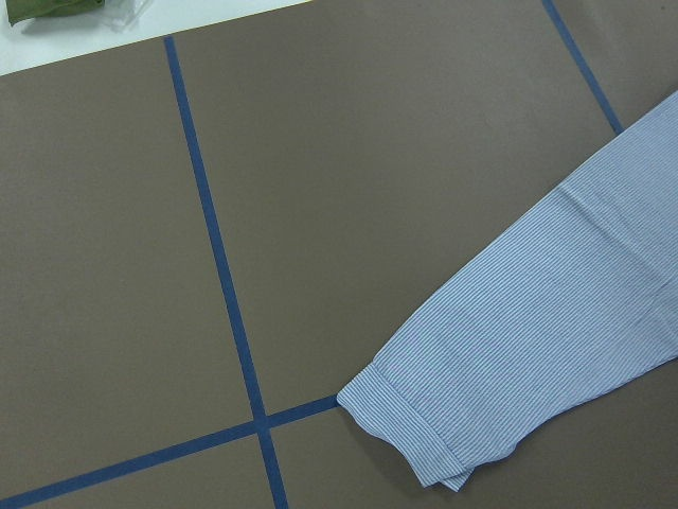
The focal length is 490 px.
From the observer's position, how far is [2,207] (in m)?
0.447

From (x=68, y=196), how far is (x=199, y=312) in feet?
0.552

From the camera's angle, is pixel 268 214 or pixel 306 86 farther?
pixel 306 86

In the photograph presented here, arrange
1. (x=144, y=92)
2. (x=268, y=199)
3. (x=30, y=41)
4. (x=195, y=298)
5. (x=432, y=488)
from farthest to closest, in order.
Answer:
1. (x=30, y=41)
2. (x=144, y=92)
3. (x=268, y=199)
4. (x=195, y=298)
5. (x=432, y=488)

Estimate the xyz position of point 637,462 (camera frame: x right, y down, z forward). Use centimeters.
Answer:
(23.3, 16.1, 38.4)

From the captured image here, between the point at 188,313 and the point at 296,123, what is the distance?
0.205m

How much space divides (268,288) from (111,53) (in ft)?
0.984

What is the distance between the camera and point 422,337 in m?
0.410

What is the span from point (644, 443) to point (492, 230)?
20.8 centimetres

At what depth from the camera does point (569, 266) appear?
432 mm

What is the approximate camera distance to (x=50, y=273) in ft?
1.404

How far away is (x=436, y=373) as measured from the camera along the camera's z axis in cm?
39.6

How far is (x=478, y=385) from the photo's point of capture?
397 mm

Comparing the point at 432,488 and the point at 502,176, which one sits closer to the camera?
the point at 432,488

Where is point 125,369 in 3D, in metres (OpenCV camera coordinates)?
(-0.175, 0.092, 0.402)

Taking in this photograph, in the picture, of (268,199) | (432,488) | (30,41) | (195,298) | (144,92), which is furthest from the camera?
(30,41)

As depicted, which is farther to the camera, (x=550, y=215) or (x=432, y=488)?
(x=550, y=215)

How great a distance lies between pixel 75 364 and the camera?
403 millimetres

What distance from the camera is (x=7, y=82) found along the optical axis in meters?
0.489

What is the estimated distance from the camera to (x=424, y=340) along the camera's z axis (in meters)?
0.409

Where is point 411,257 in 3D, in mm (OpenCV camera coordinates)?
(64, 0, 436)

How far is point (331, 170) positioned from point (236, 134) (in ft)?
0.323

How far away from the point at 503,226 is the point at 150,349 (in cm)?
32.4
